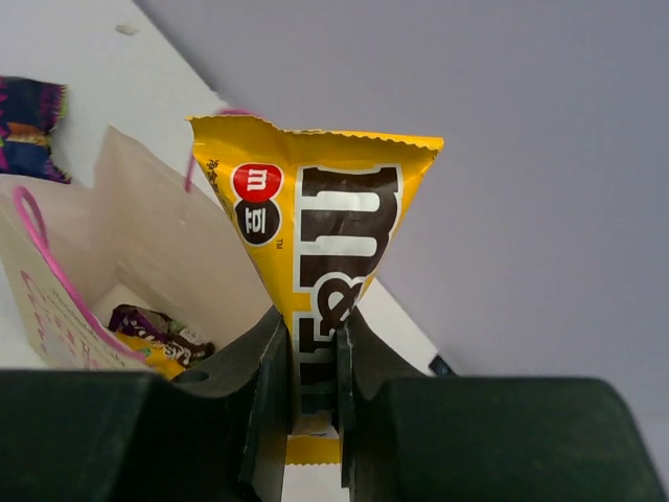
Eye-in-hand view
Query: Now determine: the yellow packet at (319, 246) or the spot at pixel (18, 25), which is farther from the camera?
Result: spot at pixel (18, 25)
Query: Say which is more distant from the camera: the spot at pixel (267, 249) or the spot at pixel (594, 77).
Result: spot at pixel (594, 77)
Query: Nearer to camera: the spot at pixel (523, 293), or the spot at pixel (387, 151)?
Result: spot at pixel (387, 151)
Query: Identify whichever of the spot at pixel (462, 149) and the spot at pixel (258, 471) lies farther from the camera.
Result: spot at pixel (462, 149)
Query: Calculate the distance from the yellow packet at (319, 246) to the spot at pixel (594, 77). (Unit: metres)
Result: 0.351
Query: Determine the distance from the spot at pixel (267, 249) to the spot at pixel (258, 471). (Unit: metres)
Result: 0.056
